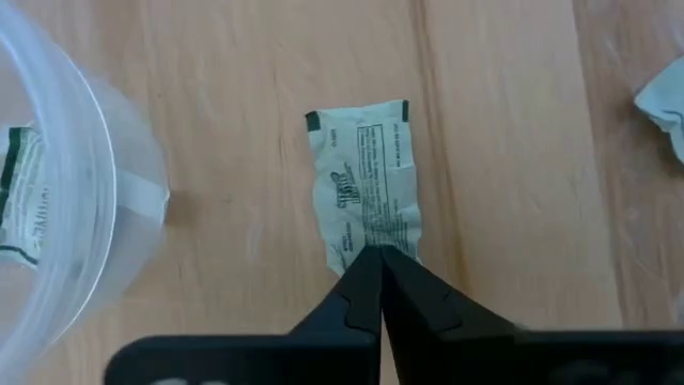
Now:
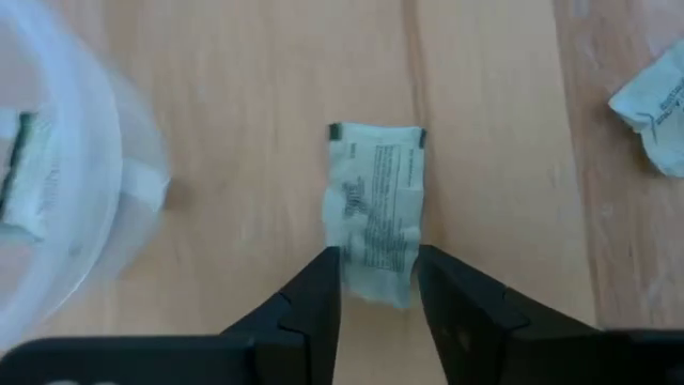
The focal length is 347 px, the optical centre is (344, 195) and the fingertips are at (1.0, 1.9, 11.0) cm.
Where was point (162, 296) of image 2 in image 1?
[170, 313]
